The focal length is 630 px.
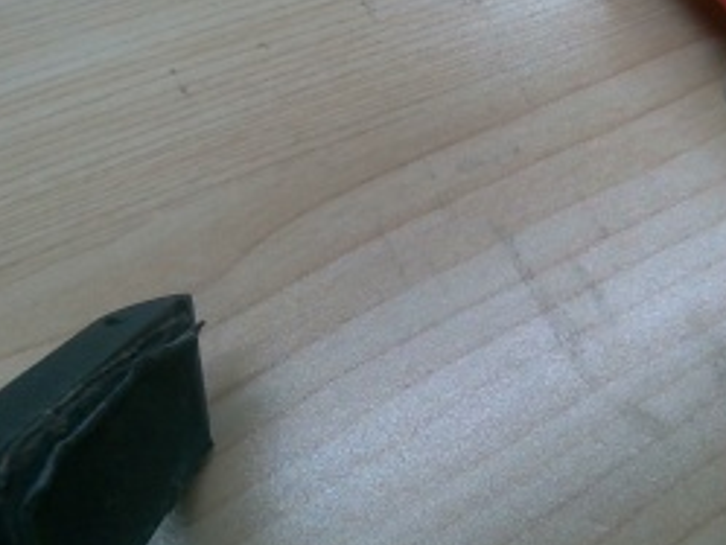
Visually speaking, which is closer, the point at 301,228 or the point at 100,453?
the point at 100,453

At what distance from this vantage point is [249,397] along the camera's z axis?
0.335 ft

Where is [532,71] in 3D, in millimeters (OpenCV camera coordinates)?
(35, -41, 125)

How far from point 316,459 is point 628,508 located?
1.83 inches

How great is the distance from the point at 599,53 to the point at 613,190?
1.34 inches

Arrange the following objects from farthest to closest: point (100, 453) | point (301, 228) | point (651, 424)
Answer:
point (301, 228)
point (651, 424)
point (100, 453)

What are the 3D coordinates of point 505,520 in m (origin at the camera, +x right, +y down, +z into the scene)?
(0.021, 0.036, 0.089)

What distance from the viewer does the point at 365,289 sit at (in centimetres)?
10.8

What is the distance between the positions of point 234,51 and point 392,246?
58mm

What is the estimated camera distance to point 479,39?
0.429 feet

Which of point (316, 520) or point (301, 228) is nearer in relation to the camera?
point (316, 520)

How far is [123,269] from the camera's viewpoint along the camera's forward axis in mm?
115

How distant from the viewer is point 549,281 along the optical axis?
104 millimetres

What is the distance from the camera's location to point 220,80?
133 millimetres

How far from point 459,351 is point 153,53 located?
9.1 cm

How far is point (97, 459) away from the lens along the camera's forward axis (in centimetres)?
6.7

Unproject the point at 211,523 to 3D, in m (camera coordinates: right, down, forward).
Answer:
(-0.022, 0.036, 0.094)

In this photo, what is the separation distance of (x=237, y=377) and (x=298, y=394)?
0.01 m

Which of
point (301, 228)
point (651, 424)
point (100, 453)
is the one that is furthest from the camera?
point (301, 228)

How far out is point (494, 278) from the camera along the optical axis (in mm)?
106

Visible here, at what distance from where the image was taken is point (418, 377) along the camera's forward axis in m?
0.10

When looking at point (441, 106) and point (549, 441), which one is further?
point (441, 106)
